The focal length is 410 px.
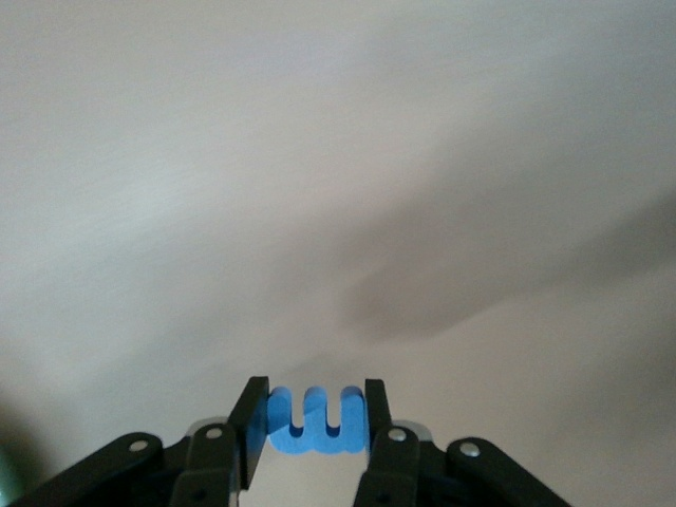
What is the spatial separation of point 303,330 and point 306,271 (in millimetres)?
33

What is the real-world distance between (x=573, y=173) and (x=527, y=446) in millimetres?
157

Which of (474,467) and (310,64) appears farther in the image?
(310,64)

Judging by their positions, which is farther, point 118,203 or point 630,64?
point 118,203

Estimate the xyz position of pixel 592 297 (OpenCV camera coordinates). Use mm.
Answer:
(126, 20, 204)

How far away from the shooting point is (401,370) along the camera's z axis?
222 mm

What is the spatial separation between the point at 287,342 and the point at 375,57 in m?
0.145

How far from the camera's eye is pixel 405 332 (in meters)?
0.215

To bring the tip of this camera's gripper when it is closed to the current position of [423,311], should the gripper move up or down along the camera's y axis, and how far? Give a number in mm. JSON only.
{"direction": "up", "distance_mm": 35}

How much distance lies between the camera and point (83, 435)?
24.6cm

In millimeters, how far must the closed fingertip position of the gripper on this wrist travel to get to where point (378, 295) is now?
68

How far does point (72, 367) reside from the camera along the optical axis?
23.0 centimetres

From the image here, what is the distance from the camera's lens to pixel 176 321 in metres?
0.218

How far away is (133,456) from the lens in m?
0.103

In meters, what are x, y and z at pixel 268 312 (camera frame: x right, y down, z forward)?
(-0.038, 0.028, 0.214)

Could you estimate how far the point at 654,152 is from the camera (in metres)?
0.180

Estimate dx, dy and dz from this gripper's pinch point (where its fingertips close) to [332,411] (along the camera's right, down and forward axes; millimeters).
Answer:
(5, 25, 67)

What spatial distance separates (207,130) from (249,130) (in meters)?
0.019

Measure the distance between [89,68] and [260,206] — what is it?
0.094 m

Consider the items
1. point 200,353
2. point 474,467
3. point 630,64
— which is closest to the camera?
point 474,467

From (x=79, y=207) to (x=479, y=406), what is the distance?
23.4 cm

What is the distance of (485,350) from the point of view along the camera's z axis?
0.216 meters

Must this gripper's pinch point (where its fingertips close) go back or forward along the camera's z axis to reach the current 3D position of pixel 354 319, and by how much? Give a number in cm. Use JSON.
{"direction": "forward", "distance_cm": 4.9}

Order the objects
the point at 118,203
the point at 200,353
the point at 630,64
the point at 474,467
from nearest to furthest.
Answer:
the point at 474,467, the point at 630,64, the point at 118,203, the point at 200,353

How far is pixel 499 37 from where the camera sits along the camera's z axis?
0.168 m

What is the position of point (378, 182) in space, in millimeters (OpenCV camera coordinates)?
(17, -35, 189)
